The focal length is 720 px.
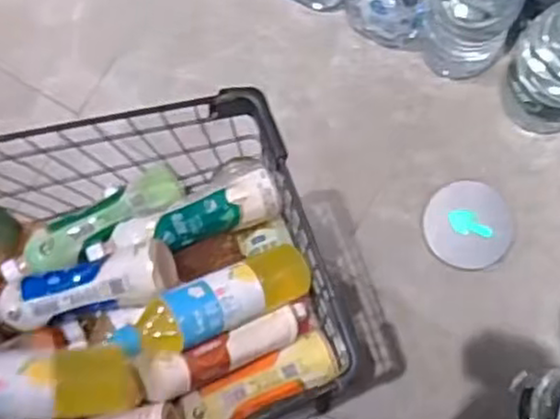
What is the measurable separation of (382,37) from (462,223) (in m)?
0.44

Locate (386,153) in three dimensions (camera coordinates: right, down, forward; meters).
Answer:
(0.232, -0.119, 1.577)

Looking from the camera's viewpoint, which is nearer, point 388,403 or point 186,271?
point 186,271

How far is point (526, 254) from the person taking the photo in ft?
4.73

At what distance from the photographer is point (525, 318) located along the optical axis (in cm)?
143.4

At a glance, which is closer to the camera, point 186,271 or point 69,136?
point 69,136

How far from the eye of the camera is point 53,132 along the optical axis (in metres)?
0.74

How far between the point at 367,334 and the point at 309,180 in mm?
373

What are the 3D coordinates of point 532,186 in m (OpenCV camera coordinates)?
(0.526, -0.045, 1.500)

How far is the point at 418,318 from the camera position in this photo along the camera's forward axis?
1.46 meters

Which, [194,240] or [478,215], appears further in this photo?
[478,215]

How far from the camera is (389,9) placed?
1423 mm

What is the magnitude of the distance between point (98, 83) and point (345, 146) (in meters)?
0.55

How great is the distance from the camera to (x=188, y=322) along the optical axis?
719mm

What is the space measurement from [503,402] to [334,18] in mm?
887

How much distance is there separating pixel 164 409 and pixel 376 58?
104.3 centimetres

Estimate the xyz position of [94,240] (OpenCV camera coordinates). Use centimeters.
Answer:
(-21.3, 3.7, 83.9)

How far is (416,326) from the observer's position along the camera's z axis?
4.790ft

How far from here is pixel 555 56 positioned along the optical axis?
1.30 metres

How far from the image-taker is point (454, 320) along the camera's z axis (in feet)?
4.76

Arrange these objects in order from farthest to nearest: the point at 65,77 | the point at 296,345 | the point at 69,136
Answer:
the point at 65,77
the point at 296,345
the point at 69,136

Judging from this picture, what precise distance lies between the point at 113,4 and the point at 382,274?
82.4cm

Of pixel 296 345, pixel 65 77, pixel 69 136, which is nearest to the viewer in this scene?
pixel 69 136
